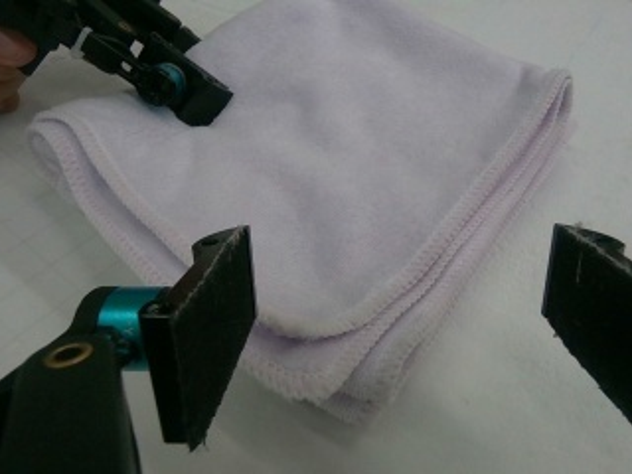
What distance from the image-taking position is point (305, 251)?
16.4 cm

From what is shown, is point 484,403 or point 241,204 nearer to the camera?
point 484,403

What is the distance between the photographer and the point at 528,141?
0.586 ft

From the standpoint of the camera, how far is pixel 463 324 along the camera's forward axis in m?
0.153

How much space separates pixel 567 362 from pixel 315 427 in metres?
0.090

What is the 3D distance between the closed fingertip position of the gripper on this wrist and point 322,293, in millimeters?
47

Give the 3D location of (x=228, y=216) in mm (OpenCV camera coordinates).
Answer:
(-35, -8, 175)

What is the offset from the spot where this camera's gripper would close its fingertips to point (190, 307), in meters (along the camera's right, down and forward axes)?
(-0.040, 0.005, -0.037)

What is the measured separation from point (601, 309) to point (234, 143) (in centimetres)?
16.2

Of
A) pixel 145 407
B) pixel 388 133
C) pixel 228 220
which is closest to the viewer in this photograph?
pixel 145 407

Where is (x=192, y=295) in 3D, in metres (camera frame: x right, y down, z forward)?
(-0.021, 0.010, 0.075)

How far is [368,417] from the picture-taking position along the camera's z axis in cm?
13.4

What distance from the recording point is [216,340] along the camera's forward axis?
83 millimetres

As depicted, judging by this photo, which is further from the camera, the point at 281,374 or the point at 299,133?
the point at 299,133

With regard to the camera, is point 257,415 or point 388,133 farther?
point 388,133

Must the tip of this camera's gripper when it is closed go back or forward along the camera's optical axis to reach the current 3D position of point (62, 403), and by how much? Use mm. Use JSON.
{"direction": "back", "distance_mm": 56}

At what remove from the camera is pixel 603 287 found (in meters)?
0.076

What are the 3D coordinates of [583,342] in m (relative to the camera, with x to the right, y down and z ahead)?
(0.055, 0.022, 0.083)

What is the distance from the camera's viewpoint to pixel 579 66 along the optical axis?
26.6 cm

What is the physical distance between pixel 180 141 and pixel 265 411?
0.125 m

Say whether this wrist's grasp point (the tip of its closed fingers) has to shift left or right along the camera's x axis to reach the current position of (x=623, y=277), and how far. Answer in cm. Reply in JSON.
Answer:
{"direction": "right", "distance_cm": 3.6}

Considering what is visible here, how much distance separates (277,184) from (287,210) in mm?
14

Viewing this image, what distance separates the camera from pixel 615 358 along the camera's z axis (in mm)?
74

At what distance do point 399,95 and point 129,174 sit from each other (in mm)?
126

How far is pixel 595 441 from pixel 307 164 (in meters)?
0.145

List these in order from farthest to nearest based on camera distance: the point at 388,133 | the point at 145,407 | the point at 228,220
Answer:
the point at 388,133 → the point at 228,220 → the point at 145,407

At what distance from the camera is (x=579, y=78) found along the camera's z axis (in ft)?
0.845
